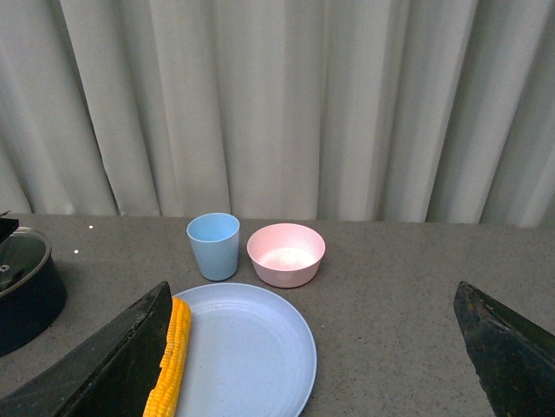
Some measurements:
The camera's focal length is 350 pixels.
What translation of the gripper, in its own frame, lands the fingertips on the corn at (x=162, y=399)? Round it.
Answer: 5 inches left; 10 inches down; 5 inches forward
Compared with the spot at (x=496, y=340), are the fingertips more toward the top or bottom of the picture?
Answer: top
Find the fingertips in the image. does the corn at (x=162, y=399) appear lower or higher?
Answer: lower
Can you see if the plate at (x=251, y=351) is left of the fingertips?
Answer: yes
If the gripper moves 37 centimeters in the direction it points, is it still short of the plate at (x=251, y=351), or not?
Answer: no
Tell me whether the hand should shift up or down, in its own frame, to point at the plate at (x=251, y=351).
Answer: down
